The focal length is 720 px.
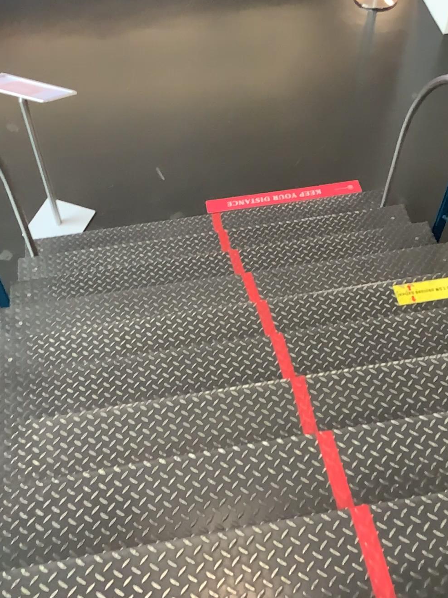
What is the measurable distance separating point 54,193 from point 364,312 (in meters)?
2.47

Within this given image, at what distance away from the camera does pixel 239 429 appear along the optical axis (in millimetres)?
2314

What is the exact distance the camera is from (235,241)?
3860 millimetres

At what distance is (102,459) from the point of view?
2.19m

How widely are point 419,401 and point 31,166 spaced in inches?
129

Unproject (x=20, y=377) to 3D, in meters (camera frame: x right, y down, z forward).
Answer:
(-0.76, 0.29, 2.70)

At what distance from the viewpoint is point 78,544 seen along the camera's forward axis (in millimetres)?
1854

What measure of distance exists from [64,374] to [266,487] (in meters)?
0.99

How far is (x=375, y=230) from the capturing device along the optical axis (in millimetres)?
3828

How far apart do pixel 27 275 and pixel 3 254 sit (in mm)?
555

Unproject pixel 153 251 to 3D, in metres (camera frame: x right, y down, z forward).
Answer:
(-0.37, -0.25, 3.80)

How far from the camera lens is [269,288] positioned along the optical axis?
3.19 meters

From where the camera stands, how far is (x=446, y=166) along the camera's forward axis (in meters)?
4.59

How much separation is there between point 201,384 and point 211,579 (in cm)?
90

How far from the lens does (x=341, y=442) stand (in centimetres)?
217

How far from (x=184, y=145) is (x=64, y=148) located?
2.60ft

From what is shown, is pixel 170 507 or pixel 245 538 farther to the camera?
pixel 170 507

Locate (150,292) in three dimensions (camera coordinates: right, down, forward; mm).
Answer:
(-337, -30, 3315)

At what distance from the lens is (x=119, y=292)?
336 cm
